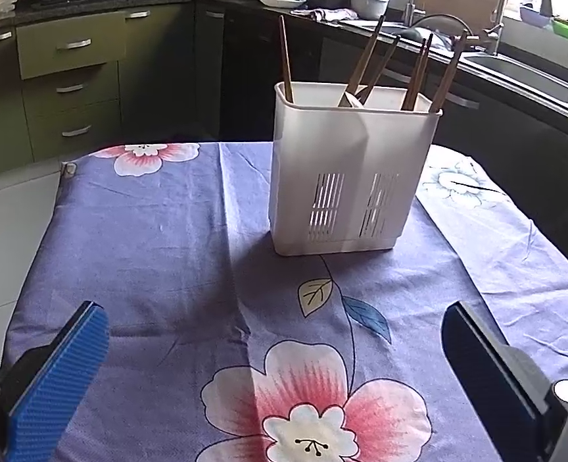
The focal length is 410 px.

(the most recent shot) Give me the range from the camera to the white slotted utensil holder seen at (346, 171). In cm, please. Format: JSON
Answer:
{"value_cm": 34.5}
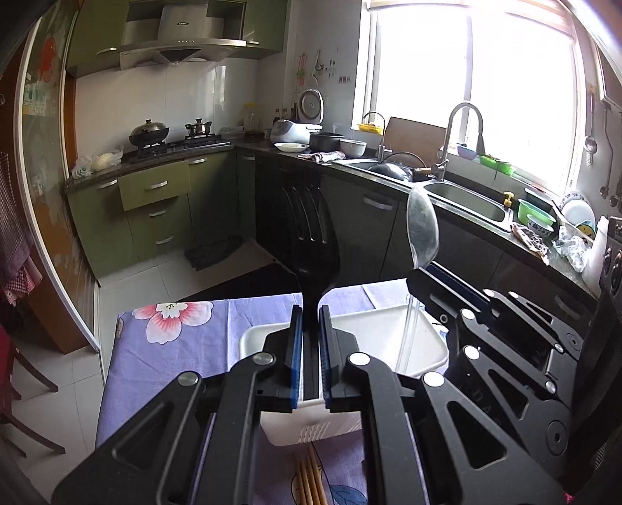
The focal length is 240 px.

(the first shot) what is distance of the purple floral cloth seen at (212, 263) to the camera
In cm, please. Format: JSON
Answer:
{"value_cm": 38.2}
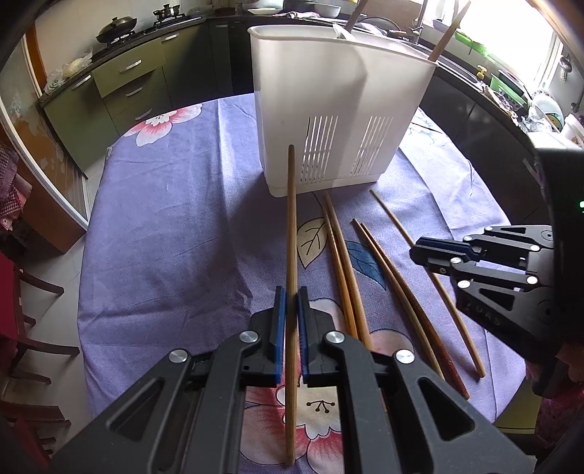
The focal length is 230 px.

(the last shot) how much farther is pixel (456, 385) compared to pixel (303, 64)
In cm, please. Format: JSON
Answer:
{"value_cm": 3.5}
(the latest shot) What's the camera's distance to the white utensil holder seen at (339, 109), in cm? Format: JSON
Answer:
{"value_cm": 14.2}
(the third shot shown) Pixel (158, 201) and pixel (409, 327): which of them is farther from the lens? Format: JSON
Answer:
{"value": "pixel (158, 201)"}
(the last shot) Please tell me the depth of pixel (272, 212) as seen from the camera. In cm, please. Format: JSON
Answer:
{"value_cm": 21.7}
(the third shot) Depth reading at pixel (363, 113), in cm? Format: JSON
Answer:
{"value_cm": 14.8}
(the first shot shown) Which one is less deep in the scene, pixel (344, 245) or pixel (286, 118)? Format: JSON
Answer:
{"value": "pixel (286, 118)"}
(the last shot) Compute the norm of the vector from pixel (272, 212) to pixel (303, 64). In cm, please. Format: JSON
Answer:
{"value_cm": 14.0}
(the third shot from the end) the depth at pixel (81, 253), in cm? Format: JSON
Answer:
{"value_cm": 36.9}
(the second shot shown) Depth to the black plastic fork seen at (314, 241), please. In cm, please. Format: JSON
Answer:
{"value_cm": 12.5}
